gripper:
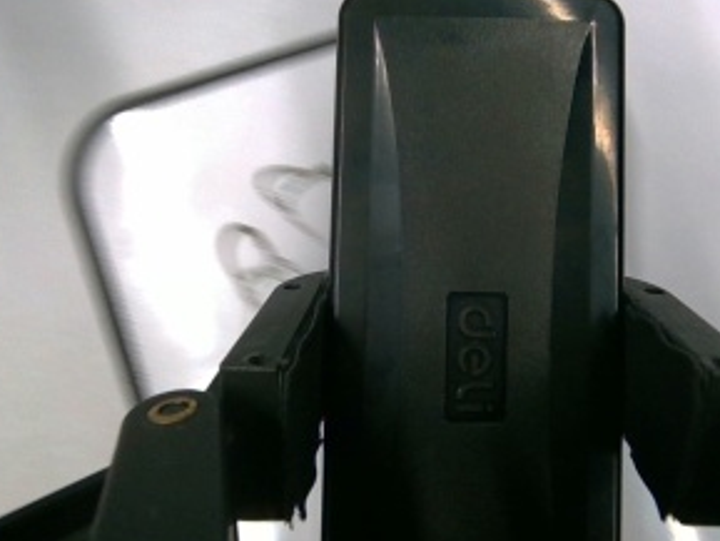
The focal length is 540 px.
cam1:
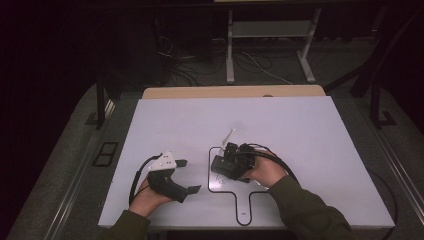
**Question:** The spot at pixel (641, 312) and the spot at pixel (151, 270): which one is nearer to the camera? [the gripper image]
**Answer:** spot at pixel (641, 312)

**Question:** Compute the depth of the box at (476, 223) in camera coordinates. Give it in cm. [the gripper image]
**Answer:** 7.8

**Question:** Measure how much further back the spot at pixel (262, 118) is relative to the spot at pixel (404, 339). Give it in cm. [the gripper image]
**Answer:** 4.4

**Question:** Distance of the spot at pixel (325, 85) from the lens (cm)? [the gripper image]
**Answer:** 12.1

